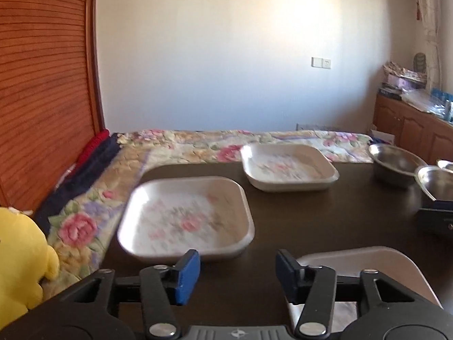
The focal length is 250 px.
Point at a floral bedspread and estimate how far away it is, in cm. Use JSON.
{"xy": [80, 233], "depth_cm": 58.7}
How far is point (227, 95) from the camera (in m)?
1.990
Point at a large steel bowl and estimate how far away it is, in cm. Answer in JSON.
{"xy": [394, 171], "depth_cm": 36.0}
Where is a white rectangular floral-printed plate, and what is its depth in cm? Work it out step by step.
Position in the image: (169, 216)
Edge pixels: (120, 223), (251, 215)
Size in pixels = sqrt((251 - 120)**2 + (223 - 215)**2) = 131 px
Actual size ~ 15.3 cm
Distance = focal length * actual size / size in pixels = 250 * 15.3 / 131 = 29.2 cm
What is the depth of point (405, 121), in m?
1.647
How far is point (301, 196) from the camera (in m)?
0.366
